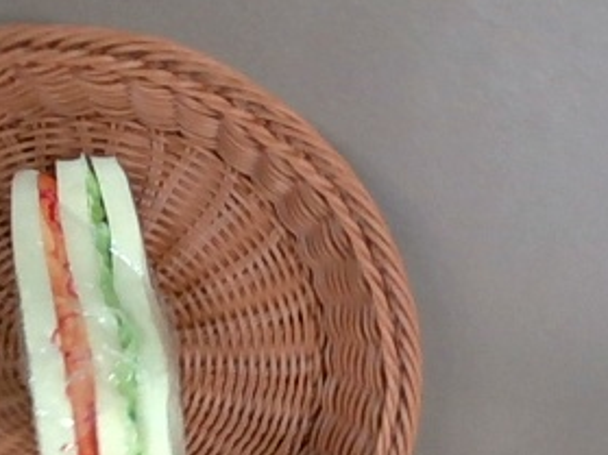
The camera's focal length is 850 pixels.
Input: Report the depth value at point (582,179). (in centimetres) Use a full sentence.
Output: Point (582,179) is at a depth of 39.8 cm.
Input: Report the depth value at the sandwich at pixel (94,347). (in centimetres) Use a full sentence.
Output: The sandwich at pixel (94,347) is at a depth of 30.4 cm.
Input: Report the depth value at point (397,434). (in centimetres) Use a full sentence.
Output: Point (397,434) is at a depth of 35.7 cm.
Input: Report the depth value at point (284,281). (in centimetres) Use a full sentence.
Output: Point (284,281) is at a depth of 38.4 cm.
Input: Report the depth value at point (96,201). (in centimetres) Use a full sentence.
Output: Point (96,201) is at a depth of 33.8 cm.
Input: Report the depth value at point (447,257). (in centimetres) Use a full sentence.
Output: Point (447,257) is at a depth of 40.2 cm.
